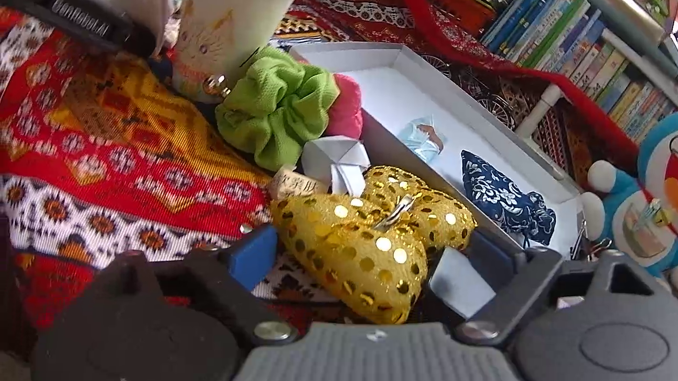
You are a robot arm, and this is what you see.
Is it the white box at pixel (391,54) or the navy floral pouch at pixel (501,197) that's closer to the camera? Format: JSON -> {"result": "navy floral pouch"}
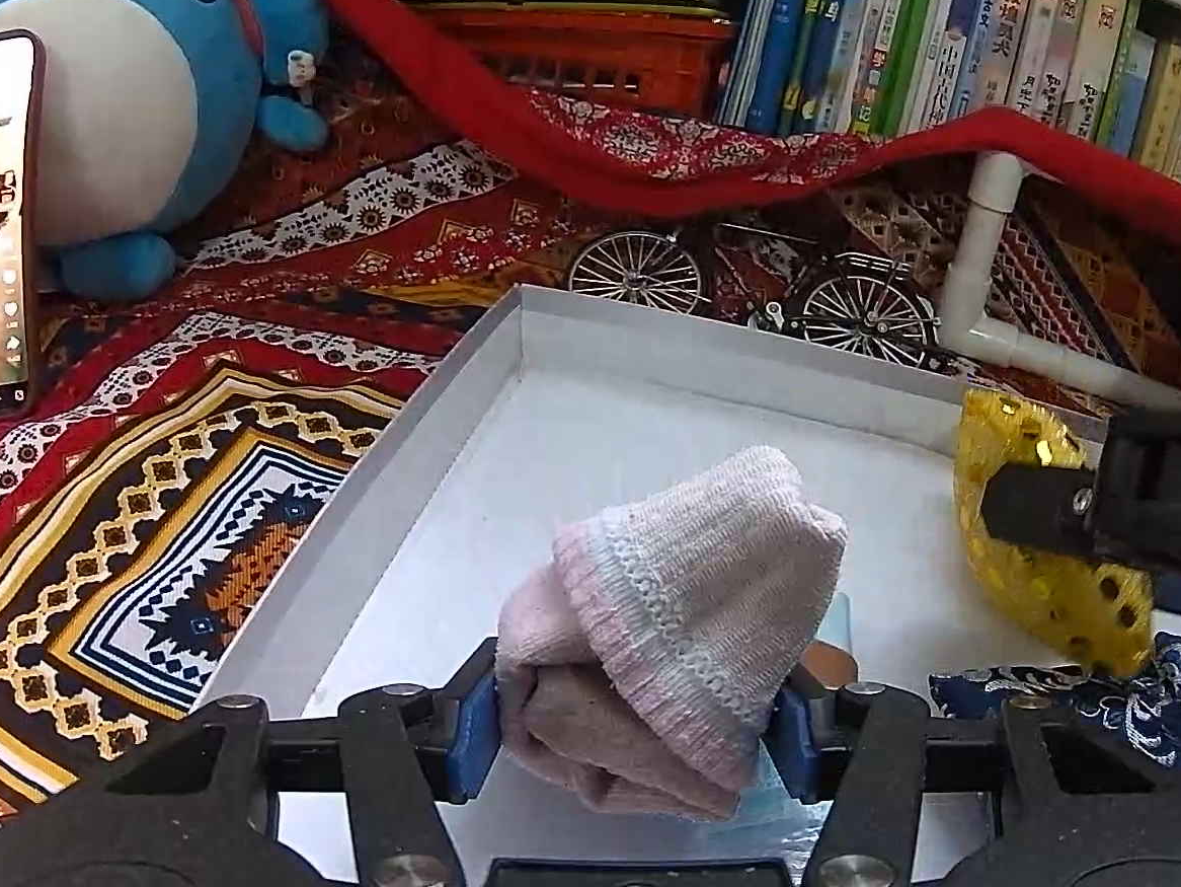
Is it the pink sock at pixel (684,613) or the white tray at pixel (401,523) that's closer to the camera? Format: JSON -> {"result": "pink sock"}
